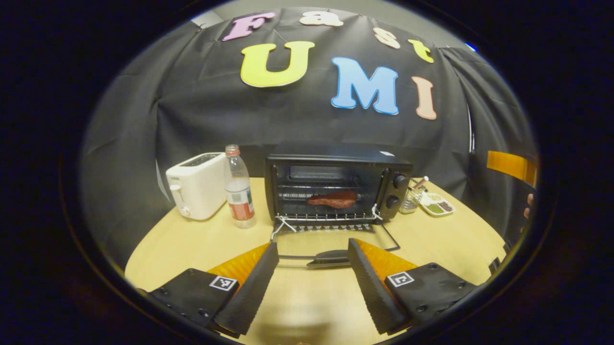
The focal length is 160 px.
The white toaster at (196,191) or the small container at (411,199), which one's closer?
white toaster
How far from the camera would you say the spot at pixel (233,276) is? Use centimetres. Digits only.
7.4
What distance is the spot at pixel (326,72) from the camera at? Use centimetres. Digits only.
55.0
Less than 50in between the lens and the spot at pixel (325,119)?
Yep
